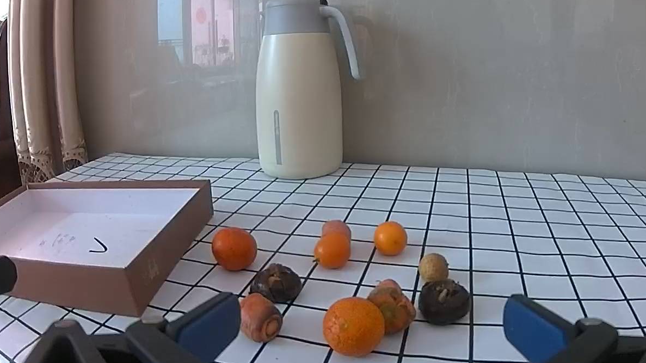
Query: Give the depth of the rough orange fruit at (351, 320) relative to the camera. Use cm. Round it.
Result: 25 centimetres
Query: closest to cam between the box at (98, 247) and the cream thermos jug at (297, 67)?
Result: The box
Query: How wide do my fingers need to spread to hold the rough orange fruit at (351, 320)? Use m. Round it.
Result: 0.04 metres
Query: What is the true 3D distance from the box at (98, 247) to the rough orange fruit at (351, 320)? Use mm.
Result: 331 millimetres
